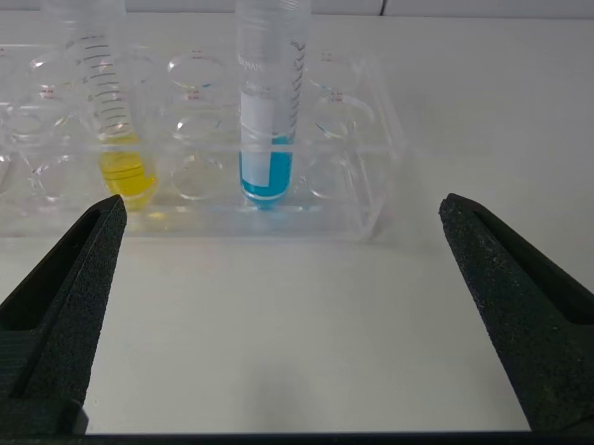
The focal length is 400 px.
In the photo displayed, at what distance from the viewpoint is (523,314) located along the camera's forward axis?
88 millimetres

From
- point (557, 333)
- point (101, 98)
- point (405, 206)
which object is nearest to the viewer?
point (557, 333)

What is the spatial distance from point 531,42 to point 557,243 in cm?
23.7

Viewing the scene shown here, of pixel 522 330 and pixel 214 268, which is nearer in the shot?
pixel 522 330

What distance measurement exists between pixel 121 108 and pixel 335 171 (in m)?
0.15

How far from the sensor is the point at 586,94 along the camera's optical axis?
364 mm

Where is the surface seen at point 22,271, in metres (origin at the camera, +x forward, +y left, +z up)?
(0.209, 0.155, -0.028)

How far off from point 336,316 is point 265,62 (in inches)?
5.32

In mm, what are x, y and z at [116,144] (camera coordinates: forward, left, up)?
(193, 92, 40)

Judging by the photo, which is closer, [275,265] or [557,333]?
[557,333]

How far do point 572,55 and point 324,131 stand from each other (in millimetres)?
268

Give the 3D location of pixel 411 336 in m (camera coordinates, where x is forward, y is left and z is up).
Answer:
(0.221, -0.060, -0.061)

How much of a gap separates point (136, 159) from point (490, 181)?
9.29 inches

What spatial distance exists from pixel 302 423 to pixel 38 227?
185 mm

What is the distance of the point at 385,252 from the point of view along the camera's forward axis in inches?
9.78

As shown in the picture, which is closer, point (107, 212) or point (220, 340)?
point (107, 212)

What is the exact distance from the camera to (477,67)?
1.213 ft

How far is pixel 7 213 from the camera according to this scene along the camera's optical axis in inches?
8.84

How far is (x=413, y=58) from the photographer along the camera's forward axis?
0.37m

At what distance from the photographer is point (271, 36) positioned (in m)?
0.16

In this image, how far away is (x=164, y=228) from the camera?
233 mm

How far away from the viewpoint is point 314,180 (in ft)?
0.89

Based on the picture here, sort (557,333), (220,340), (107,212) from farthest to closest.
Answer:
1. (220,340)
2. (107,212)
3. (557,333)
